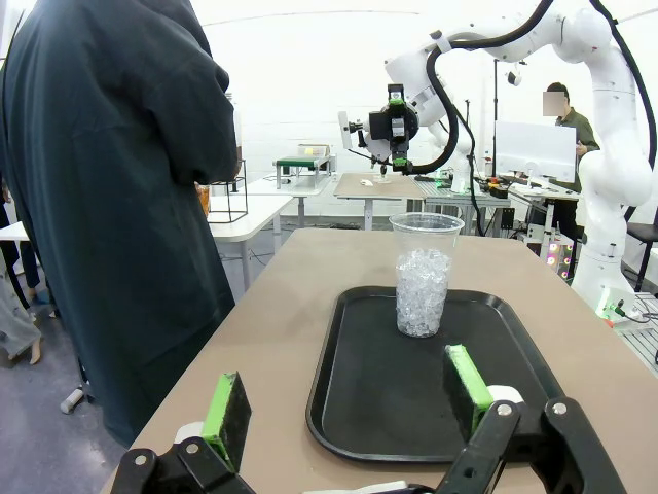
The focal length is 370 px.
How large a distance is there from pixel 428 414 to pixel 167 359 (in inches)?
13.76

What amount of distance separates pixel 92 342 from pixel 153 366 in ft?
0.306

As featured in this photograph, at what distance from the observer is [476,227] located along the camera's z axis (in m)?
2.491

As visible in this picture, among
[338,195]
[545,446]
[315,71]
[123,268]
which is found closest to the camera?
[545,446]

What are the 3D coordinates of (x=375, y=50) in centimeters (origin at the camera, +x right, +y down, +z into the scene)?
(45.6, -204.8, 337.5)

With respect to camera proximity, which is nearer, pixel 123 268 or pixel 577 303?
pixel 123 268

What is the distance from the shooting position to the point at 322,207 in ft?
13.256

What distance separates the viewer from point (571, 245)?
238.3 centimetres

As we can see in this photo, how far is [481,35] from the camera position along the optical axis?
0.634m

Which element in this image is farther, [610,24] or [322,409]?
[610,24]

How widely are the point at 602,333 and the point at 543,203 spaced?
2.359 metres

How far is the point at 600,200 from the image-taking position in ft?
2.226

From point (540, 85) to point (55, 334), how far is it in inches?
185.31

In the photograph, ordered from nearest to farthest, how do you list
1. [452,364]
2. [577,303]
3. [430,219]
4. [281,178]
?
[452,364] → [430,219] → [577,303] → [281,178]

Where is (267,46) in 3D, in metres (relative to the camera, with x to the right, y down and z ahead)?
(-0.652, -2.139, 3.419)

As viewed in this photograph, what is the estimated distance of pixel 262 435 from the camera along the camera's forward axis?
1.012ft

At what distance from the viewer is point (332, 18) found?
327.6 centimetres

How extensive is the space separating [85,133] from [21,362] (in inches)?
84.45

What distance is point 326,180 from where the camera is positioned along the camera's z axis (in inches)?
105.54

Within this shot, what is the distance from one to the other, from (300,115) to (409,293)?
354.0 cm

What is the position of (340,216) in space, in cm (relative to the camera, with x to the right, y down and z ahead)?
(11.1, -40.1, 406.3)

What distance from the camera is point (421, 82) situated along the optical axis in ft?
2.327

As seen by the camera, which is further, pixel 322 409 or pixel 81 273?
pixel 81 273
